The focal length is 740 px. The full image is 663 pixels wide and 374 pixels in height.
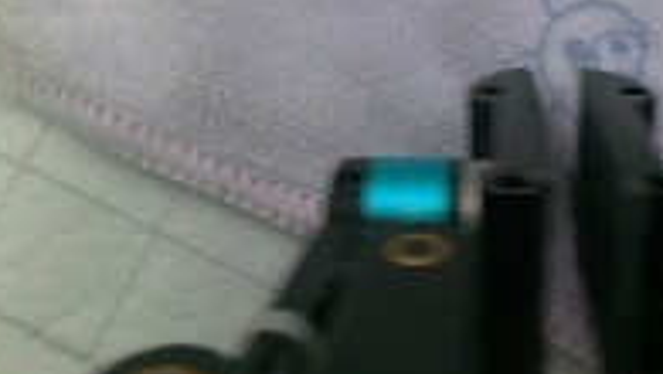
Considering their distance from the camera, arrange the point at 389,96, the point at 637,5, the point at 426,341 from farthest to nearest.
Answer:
1. the point at 389,96
2. the point at 637,5
3. the point at 426,341

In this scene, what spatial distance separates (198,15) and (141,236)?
0.115 ft

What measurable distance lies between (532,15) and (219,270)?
0.194ft

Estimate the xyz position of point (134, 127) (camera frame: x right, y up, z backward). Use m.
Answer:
(-0.030, 0.010, -0.122)

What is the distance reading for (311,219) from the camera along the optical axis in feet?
0.375

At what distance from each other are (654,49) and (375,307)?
5.4cm

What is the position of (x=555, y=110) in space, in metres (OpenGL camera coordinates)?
(0.029, 0.010, -0.093)

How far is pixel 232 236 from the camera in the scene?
4.59 inches

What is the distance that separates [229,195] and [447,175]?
1.82 inches

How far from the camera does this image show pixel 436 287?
0.065 m

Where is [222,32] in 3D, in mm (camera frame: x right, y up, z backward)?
(-17, 25, -121)

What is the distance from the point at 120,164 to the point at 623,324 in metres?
0.079

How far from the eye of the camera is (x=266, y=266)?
0.377 ft

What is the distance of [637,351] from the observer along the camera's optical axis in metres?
0.076

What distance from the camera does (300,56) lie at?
4.63 inches

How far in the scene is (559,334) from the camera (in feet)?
0.298

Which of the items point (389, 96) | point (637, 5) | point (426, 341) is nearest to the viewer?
point (426, 341)

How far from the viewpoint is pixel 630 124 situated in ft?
0.261

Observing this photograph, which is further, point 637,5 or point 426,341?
point 637,5

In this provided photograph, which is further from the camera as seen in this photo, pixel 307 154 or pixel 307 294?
pixel 307 154

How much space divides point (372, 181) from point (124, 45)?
6.0 centimetres

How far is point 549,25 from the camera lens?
0.093m

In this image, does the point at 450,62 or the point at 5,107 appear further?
the point at 5,107
